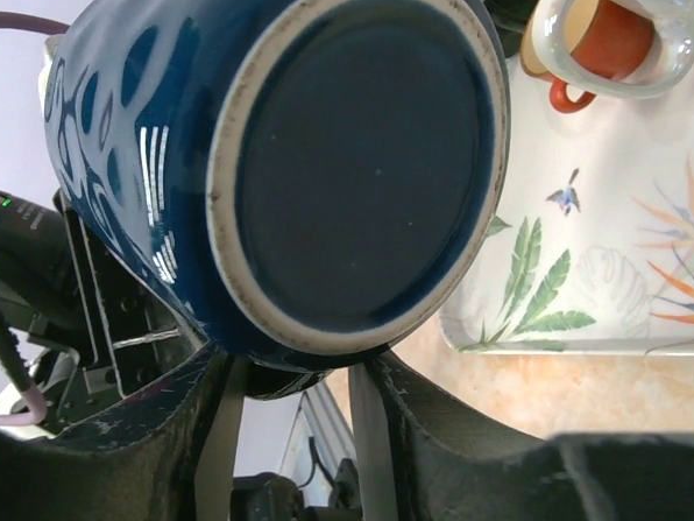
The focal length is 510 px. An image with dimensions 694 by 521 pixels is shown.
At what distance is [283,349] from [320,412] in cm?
63.8

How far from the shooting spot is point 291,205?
0.287ft

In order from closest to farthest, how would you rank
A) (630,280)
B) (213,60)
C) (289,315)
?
(213,60)
(289,315)
(630,280)

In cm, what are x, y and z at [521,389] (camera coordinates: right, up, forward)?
(12.3, -9.2, 36.7)

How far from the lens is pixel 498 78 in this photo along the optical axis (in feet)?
0.340

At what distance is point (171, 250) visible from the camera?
0.265ft

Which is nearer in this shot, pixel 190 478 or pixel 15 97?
pixel 190 478

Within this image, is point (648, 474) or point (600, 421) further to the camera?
point (600, 421)

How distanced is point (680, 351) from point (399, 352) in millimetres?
314

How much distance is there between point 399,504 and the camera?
70mm

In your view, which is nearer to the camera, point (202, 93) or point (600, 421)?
point (202, 93)

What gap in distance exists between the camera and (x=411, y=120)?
0.096 metres

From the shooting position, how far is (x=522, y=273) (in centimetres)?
38.3

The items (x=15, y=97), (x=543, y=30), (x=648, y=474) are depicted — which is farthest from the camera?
(x=15, y=97)

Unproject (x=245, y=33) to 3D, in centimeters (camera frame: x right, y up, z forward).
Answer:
(-1.5, 3.3, 7.1)

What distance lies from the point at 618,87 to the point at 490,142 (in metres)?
0.196

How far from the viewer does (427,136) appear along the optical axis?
9.9 centimetres

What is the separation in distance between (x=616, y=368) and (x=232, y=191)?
0.291 metres

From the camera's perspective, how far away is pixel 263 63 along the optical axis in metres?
0.073

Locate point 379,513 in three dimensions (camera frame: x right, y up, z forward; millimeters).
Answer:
(6, -45, 90)

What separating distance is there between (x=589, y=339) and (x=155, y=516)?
0.309 metres

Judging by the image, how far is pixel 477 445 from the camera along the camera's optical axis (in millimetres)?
67

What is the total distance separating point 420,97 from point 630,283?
25.5cm
